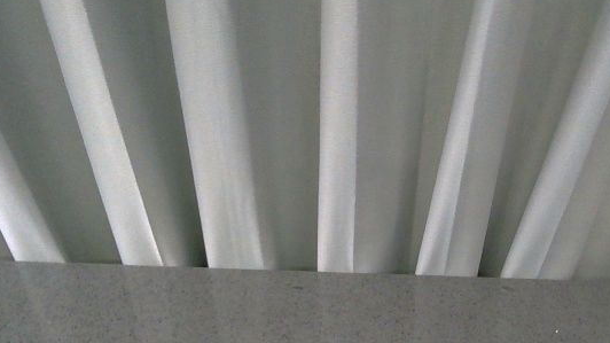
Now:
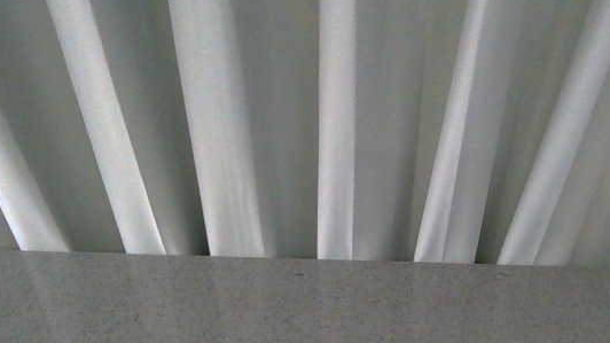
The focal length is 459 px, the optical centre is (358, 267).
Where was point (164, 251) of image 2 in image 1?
[161, 263]
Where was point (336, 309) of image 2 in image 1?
[336, 324]
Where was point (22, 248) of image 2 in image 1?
[16, 258]
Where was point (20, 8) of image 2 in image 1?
[14, 16]
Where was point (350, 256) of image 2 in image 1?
[351, 269]
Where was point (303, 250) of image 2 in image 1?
[303, 262]
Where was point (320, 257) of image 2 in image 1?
[320, 270]
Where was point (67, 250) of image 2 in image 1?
[62, 261]
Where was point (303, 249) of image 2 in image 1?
[303, 261]
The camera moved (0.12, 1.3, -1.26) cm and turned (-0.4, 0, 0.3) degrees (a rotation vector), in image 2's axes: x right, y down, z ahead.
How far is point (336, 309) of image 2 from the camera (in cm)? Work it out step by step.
In image 1: (336, 324)
Lens distortion: small
Without the rotation = (336, 324) rotated by (0.4, 0, -0.3) degrees = (336, 321)
Parallax in y = 321 − 309 = 12 px
Pixels from centre = 321 − 267 = 54 px
Depth = (focal length × move down − pixels from centre × move ahead) ÷ parallax = (459 × 1.3 − 54 × (-1.26)) ÷ 12 = (596.7 − (-68.04)) ÷ 12 = 664.74 ÷ 12 = 55.4 cm
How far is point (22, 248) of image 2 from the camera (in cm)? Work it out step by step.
In image 1: (16, 258)
Lens distortion: small
Without the rotation = (16, 258) rotated by (0.4, 0, -0.3) degrees = (16, 257)
Parallax in y = 257 − 248 = 9 px, too small to triangulate
Estimated depth ≈ 65.2 cm
